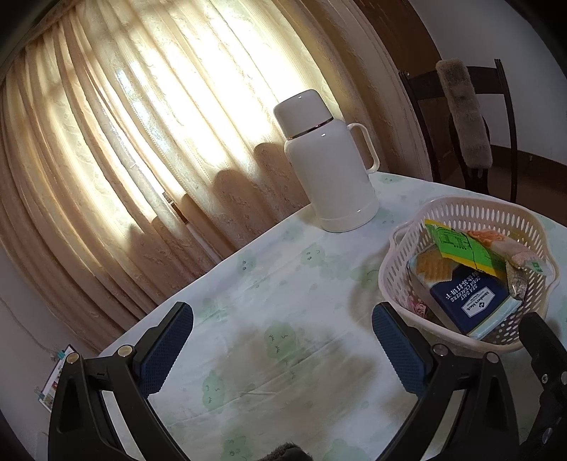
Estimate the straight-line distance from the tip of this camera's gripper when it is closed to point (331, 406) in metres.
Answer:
0.139

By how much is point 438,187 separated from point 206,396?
0.522 m

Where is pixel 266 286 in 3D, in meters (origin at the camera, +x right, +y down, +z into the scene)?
(-0.028, 0.078, 0.366)

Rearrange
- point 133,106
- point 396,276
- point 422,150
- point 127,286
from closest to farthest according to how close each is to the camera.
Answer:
point 396,276, point 133,106, point 127,286, point 422,150

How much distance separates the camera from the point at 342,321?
0.242 metres

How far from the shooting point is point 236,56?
0.625 m

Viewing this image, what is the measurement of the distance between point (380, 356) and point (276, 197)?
2.610 ft

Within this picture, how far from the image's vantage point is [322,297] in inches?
11.34

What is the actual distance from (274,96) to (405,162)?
2.548ft

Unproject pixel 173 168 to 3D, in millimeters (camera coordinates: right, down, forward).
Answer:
(-385, -254, 675)

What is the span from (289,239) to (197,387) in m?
0.328

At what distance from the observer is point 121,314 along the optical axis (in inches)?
31.80

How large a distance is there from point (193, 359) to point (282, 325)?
0.170m

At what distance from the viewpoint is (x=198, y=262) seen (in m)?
0.865

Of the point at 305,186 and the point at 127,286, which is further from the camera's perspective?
the point at 127,286

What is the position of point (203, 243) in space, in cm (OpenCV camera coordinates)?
(-34.5, 1.2, 90.8)

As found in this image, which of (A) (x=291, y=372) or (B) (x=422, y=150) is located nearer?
(A) (x=291, y=372)

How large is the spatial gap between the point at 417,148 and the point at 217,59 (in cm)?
110.4

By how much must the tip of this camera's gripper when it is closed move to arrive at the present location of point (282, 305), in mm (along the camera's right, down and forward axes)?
(1, 60, 183)

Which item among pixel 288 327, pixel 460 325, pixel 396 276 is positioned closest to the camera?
pixel 460 325

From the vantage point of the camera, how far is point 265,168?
89.6 centimetres

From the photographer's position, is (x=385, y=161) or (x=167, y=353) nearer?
(x=167, y=353)

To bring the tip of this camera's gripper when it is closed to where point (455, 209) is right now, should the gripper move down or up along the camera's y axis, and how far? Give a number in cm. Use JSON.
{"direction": "up", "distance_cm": 7.2}

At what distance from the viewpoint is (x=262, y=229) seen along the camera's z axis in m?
0.985

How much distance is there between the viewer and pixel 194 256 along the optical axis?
0.849 m

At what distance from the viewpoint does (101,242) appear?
2.199 ft

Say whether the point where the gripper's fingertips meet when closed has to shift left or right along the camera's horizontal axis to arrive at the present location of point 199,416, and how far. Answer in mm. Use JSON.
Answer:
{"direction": "left", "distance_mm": 112}
